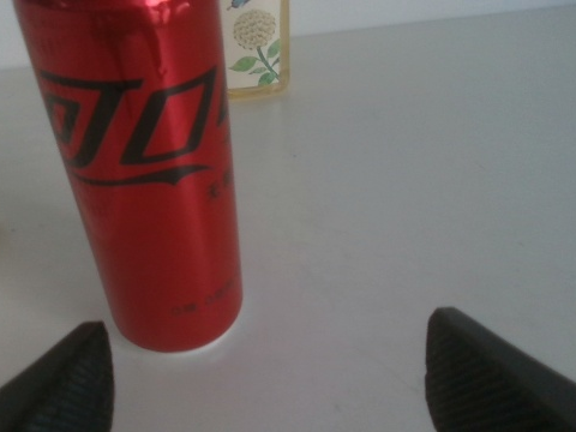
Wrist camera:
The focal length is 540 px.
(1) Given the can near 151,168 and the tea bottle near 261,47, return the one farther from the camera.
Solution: the tea bottle
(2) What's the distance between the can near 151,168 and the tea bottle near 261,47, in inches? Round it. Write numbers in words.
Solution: nine inches
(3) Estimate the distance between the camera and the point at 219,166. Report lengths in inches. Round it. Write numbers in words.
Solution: seven inches
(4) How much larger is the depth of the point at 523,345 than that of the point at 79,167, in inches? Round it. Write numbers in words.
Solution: three inches
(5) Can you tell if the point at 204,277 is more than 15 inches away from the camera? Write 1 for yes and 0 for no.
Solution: 0
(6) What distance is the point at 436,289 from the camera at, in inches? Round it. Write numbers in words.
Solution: ten inches
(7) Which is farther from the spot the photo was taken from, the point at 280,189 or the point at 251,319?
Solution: the point at 280,189
